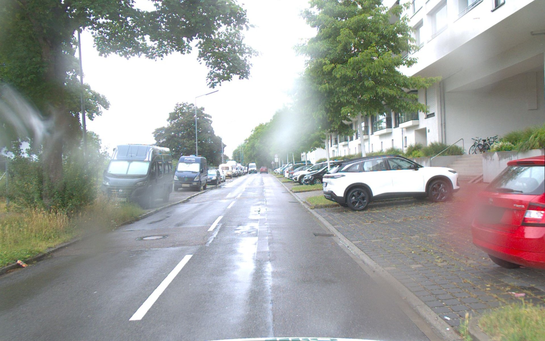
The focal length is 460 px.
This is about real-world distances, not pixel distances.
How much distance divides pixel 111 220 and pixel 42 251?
4267 millimetres

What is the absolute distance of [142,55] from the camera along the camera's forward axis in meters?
16.3

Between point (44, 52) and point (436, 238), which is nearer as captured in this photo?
point (436, 238)

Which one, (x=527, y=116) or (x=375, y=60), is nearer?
(x=375, y=60)

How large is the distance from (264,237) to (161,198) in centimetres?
1481

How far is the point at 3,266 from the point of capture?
25.1 ft

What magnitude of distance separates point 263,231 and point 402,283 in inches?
197

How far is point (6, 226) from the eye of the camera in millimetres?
10530

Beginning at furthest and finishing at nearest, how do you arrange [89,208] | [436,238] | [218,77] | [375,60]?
[375,60], [218,77], [89,208], [436,238]

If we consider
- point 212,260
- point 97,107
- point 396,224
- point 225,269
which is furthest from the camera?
point 97,107

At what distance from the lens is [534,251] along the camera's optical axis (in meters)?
5.00

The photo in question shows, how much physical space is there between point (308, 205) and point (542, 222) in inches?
529

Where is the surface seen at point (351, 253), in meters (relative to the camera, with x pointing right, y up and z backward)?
(1.34, -1.46, -8.23)

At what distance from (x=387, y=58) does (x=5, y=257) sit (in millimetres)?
13036

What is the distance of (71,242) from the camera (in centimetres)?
1031

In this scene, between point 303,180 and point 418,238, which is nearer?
point 418,238

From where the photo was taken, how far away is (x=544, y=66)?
824 inches

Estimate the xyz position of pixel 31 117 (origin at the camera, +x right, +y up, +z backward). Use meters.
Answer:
(-6.10, 1.18, -11.39)

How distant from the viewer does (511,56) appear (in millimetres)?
23770

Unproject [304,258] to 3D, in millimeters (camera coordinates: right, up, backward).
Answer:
(451, -1426, -7603)

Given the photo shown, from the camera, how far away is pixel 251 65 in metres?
14.3

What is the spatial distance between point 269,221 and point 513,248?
797 centimetres

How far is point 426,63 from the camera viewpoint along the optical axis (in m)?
27.5
